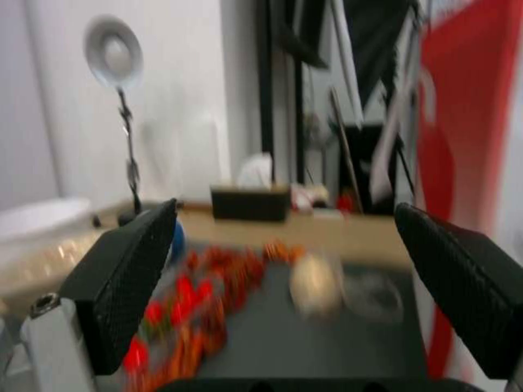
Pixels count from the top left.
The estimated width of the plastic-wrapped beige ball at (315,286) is 0.08 meters.
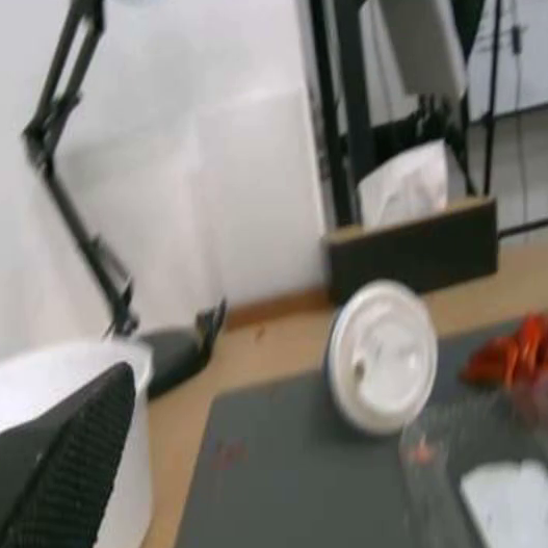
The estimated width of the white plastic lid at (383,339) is 0.09 meters.
